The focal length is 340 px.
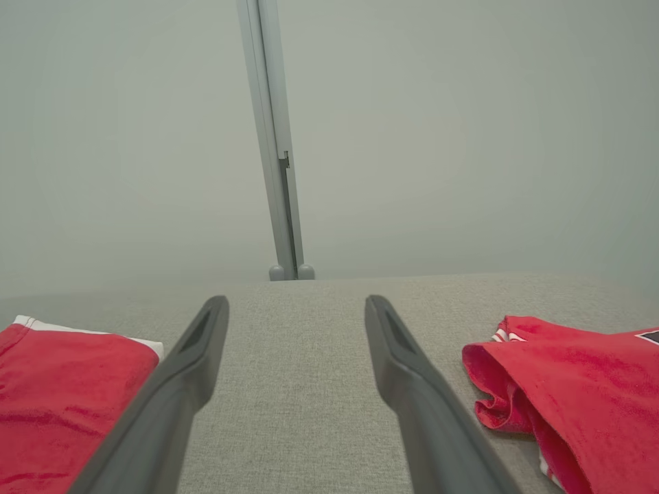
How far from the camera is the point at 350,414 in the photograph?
25.5 centimetres

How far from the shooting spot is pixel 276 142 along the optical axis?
2.357 ft

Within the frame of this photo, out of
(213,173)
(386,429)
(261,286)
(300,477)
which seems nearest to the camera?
(300,477)

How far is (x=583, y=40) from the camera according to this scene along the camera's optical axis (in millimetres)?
633

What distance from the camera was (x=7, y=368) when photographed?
9.23 inches

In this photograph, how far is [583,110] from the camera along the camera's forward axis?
0.677 m

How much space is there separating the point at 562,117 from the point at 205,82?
0.677 m

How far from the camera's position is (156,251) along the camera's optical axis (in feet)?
2.690

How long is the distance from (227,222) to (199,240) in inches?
3.54

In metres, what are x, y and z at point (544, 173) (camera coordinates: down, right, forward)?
(-0.143, 0.418, 0.723)

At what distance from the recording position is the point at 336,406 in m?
0.263

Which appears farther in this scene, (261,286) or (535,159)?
(535,159)

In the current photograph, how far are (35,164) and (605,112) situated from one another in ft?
3.929

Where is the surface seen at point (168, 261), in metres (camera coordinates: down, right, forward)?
(0.037, -0.416, 0.831)

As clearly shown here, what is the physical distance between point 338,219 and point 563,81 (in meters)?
0.473

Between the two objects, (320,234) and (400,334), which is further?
(320,234)

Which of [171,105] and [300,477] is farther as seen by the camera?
[171,105]

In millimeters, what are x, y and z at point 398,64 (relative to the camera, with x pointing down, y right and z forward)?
(-329, 120, 652)

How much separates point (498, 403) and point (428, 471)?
220 mm

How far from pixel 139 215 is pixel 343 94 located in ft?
1.768

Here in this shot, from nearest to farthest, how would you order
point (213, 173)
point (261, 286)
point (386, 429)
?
point (386, 429), point (261, 286), point (213, 173)

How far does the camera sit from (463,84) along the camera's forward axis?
66.5 centimetres

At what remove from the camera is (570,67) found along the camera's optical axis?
2.131 ft
